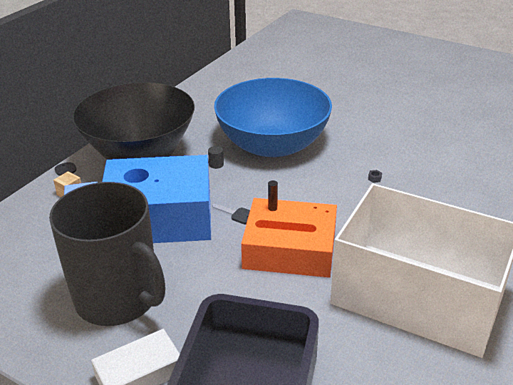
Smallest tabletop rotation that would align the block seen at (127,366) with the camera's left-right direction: 31°
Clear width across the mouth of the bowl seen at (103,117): 15 centimetres
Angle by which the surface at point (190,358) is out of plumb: 2°
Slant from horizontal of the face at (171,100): 64°
